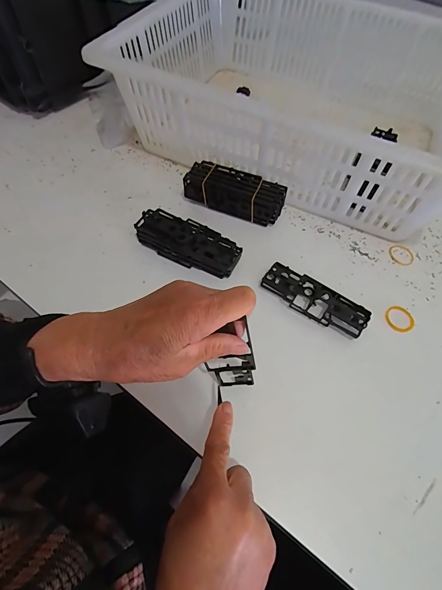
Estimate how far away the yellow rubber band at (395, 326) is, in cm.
37.0
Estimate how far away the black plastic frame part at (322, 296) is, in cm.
37.2
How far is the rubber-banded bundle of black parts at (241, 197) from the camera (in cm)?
43.7
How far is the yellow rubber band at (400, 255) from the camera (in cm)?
41.7
